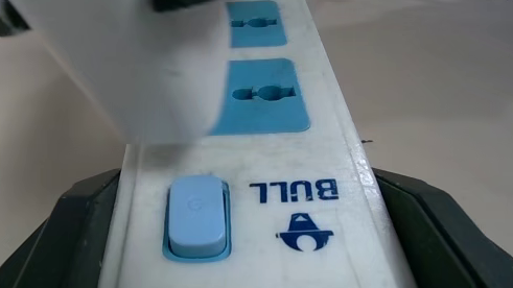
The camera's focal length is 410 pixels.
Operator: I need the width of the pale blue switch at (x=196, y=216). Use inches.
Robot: 0.5 in
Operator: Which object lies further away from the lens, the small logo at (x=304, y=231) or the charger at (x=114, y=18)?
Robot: The small logo
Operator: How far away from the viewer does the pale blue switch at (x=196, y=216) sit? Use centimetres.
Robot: 7.7 cm
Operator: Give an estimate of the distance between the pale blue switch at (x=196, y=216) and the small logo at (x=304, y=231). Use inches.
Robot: 0.8 in
